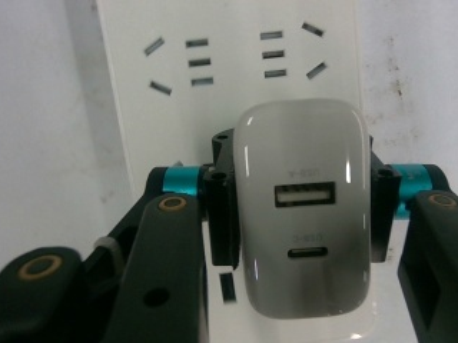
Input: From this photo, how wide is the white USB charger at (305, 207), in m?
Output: 0.033 metres
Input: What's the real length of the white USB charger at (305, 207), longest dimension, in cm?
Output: 5.7 centimetres
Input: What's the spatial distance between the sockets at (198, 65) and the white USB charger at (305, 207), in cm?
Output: 6.3 centimetres
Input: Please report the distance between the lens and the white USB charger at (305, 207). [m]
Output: 0.077 metres
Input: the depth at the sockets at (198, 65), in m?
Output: 0.106 metres
